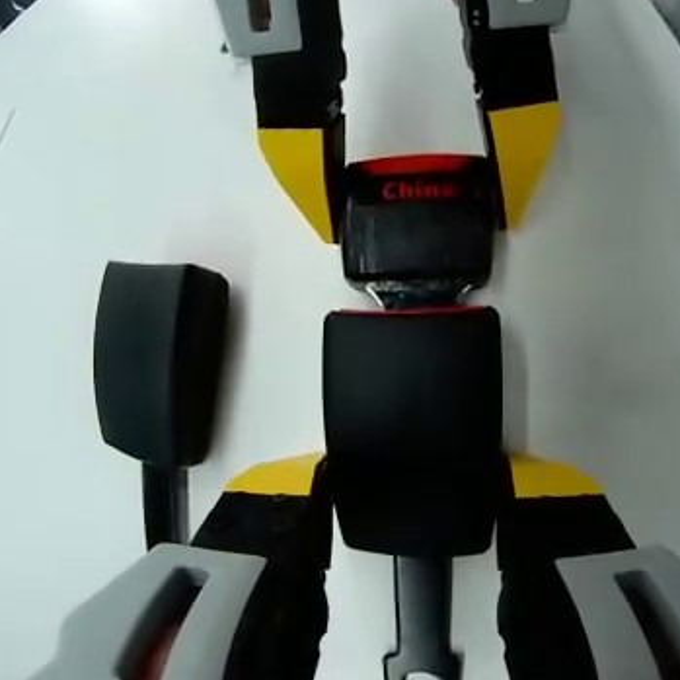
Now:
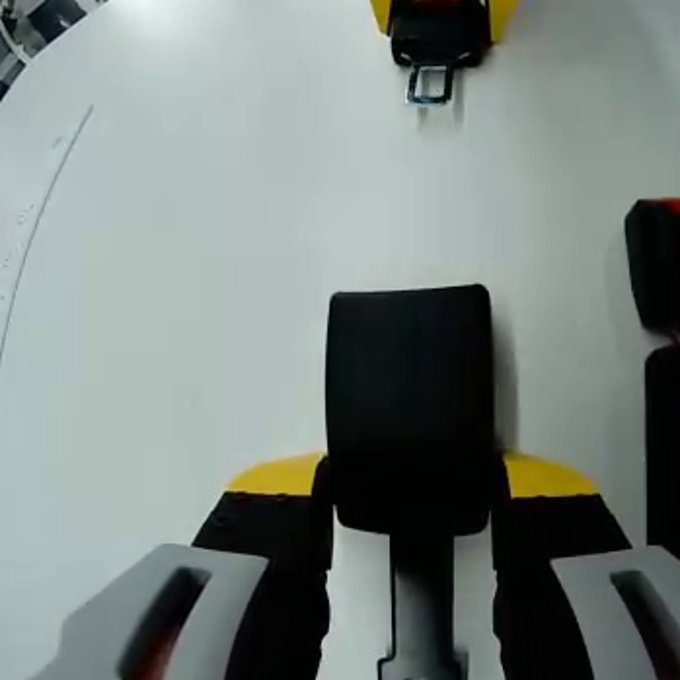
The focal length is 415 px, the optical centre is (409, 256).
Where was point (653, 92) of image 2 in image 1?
[449, 35]
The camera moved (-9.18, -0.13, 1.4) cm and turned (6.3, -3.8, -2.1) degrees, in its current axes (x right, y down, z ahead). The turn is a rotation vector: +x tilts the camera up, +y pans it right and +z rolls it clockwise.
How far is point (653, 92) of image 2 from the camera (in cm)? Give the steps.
Match in image 1: (449, 35)
Lens distortion: too large to triangulate
Estimated depth ~ 17.7 cm
